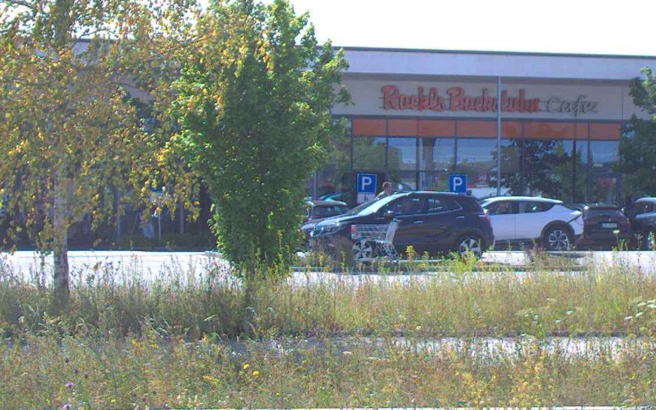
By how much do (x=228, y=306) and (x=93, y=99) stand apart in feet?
11.0

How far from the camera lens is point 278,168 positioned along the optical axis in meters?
27.0

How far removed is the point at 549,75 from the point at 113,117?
47.7 m

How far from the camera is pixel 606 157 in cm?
7198

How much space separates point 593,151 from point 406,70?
13398 millimetres

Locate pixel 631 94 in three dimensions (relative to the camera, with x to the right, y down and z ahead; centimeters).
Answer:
(1103, -398, 7223)

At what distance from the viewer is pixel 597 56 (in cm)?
6700

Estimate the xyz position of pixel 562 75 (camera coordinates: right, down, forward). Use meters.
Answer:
(7.89, -4.33, 66.96)

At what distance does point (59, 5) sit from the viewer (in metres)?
20.4

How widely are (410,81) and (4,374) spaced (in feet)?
185

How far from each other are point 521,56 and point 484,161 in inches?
171

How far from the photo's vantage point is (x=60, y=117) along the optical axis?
20.5 m

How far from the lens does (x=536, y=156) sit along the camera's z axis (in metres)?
76.9

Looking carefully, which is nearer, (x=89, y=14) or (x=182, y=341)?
(x=182, y=341)

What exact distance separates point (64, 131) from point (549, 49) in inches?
1868

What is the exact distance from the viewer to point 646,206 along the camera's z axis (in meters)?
59.7

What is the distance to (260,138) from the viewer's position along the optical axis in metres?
26.6

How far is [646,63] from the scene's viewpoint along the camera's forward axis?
6748cm

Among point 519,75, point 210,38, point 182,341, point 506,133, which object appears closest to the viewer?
point 182,341

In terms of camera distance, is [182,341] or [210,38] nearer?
[182,341]

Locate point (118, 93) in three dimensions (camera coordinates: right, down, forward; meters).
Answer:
(-2.22, -1.17, 21.14)

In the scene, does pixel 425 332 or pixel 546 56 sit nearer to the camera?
pixel 425 332

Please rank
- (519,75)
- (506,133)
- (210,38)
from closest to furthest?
(210,38) < (519,75) < (506,133)
